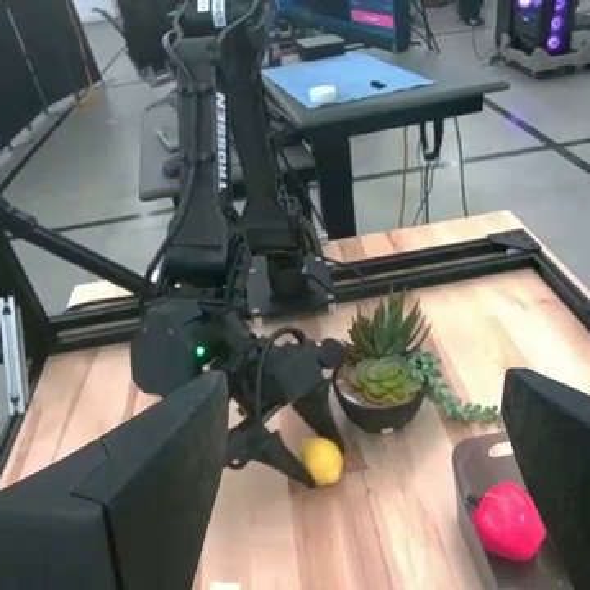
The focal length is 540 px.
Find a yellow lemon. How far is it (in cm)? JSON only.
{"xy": [320, 453], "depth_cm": 52.6}
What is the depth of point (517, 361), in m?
0.645
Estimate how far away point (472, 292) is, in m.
0.767
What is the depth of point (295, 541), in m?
0.493
